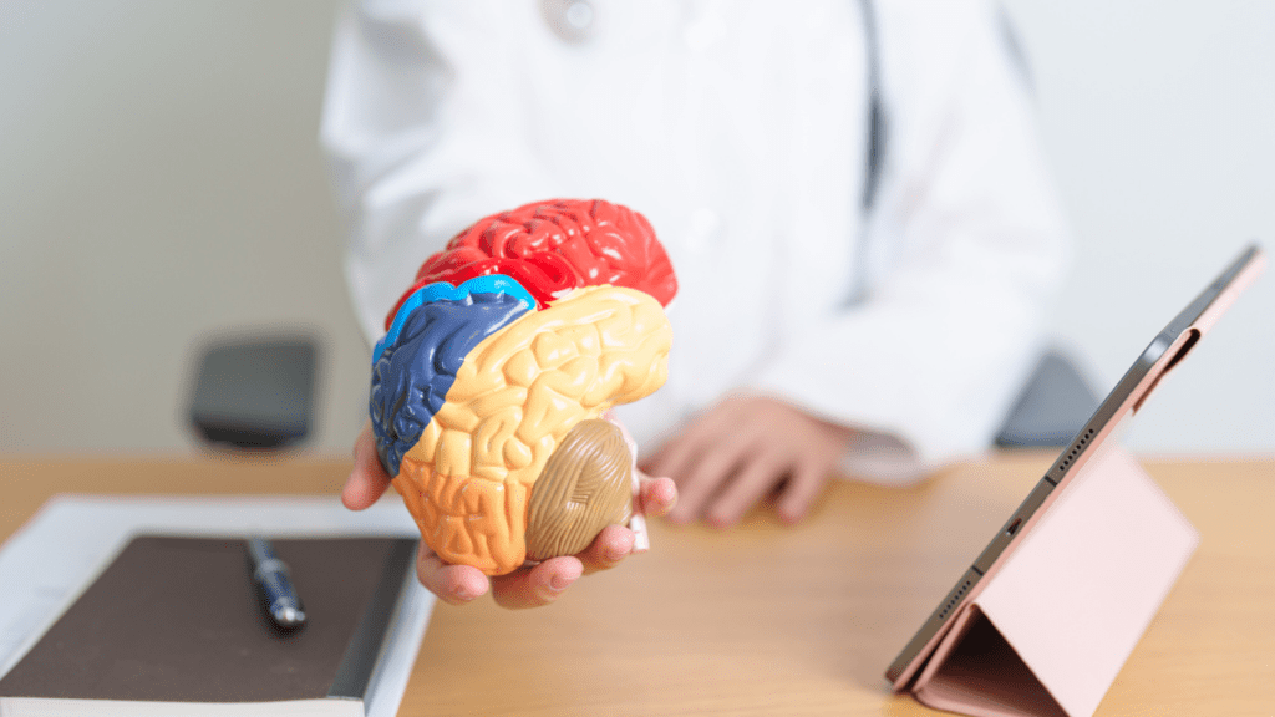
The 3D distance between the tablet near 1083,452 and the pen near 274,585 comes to three hundred eighty-three millimetres.
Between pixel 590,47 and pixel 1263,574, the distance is five hundred twenty-two millimetres.
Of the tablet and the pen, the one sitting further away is the pen.
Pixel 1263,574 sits six hundred twenty millimetres from the camera.
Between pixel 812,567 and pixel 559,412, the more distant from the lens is pixel 812,567.
